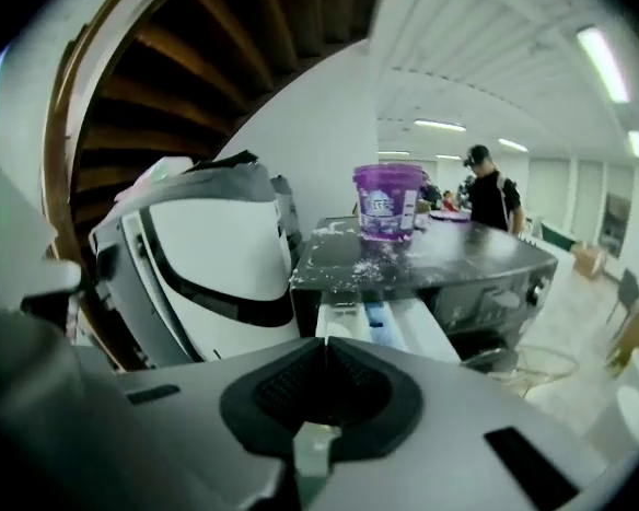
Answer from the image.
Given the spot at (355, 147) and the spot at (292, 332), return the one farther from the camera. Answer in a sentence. Out of the spot at (355, 147) and the spot at (292, 332), the one further from the camera is the spot at (355, 147).
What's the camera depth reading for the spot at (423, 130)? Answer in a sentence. Seen from the camera, the spot at (423, 130) lies at a depth of 3.00 m.
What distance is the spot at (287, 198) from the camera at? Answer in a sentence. Seen from the camera, the spot at (287, 198) lies at a depth of 1.14 m.
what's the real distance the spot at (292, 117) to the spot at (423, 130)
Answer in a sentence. The spot at (292, 117) and the spot at (423, 130) sit about 3.74 m from each other.
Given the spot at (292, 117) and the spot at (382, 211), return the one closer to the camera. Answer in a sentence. Between the spot at (292, 117) and the spot at (382, 211), the one that comes first in depth is the spot at (382, 211).
